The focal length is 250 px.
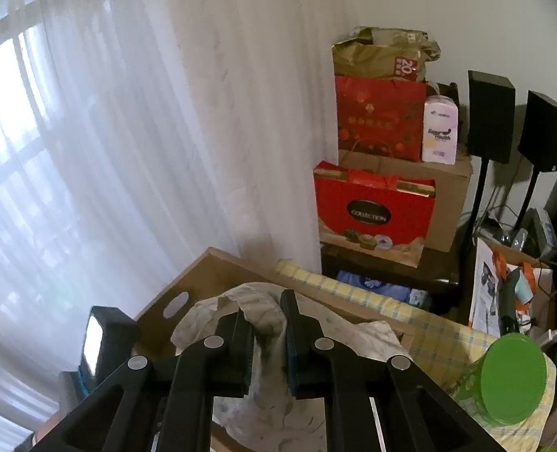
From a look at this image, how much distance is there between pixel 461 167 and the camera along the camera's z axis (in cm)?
49.8

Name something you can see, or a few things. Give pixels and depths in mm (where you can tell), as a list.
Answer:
- yellow checked cloth (435, 326): 317 mm
- grey cloth bag (269, 326): 94 mm
- green-lidded tub (512, 378)

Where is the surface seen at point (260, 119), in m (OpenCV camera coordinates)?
(-0.028, -0.171, 0.372)

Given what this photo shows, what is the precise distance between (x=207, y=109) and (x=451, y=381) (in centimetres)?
50.7

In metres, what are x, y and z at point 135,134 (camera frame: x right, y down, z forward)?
(-0.204, -0.133, 0.299)

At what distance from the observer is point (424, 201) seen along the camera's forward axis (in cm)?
49.3

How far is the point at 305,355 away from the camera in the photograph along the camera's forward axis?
7.5 centimetres

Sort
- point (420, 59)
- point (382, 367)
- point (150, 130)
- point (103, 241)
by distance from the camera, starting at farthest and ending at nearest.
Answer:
point (420, 59) > point (103, 241) > point (150, 130) > point (382, 367)

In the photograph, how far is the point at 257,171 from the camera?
1.285 ft

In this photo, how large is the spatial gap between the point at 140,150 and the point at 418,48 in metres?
0.609

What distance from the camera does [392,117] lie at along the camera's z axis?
20.18 inches

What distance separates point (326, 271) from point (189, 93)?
652mm

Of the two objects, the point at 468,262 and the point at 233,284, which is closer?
the point at 233,284

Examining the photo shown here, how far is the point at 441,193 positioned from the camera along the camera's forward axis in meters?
0.534

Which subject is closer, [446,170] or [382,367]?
[382,367]

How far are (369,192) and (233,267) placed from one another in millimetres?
363

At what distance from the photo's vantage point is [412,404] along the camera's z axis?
0.150 ft

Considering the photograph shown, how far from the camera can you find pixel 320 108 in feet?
1.853
